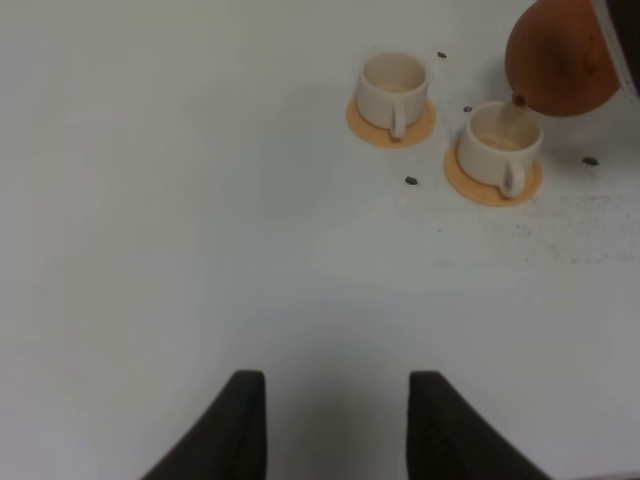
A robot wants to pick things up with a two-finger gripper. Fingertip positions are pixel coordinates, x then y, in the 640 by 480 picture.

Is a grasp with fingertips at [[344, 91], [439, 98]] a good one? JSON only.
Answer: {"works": true}

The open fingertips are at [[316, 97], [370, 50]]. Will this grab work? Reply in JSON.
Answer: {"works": false, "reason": "misses"}

